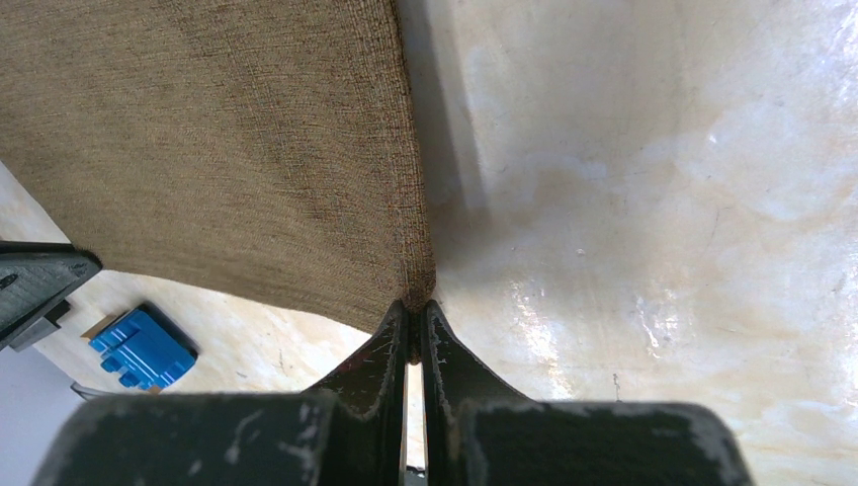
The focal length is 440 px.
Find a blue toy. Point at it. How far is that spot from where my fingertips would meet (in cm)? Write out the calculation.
Where the fingertips would meet: at (417, 306), depth ~ 14.9 cm
Blue toy: at (141, 351), depth ~ 29.4 cm
Ahead = object depth - fingertip depth = 29.4 - 14.9 = 14.5 cm
Right of the fingertips ~ -19.2 cm
Down from the fingertips ~ 5.1 cm
Distance = sqrt(ahead**2 + right**2 + down**2) = sqrt(14.5**2 + (-19.2)**2 + 5.1**2) = 24.6 cm
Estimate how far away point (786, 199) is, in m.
0.093
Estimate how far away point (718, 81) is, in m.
0.085
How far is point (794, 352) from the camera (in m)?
0.114
